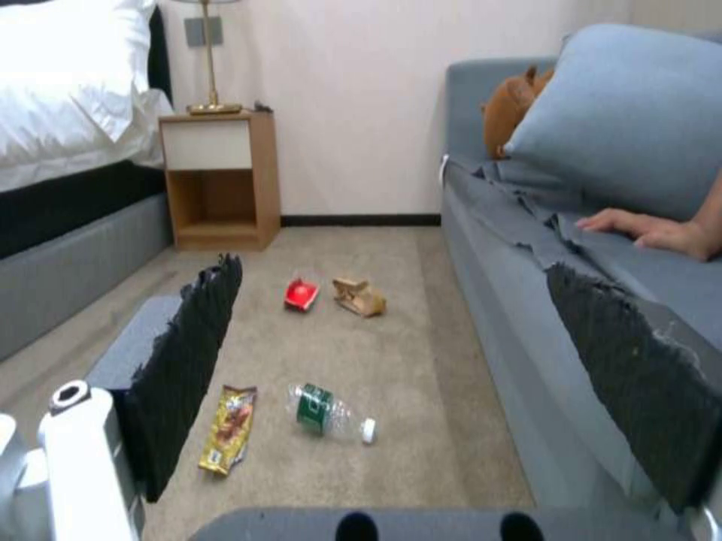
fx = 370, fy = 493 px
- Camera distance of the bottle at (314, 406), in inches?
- 27.3 in
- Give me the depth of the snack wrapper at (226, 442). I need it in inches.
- 27.4 in
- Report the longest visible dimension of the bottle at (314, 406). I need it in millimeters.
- 177 mm
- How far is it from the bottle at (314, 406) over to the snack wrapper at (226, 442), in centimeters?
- 17.6 cm
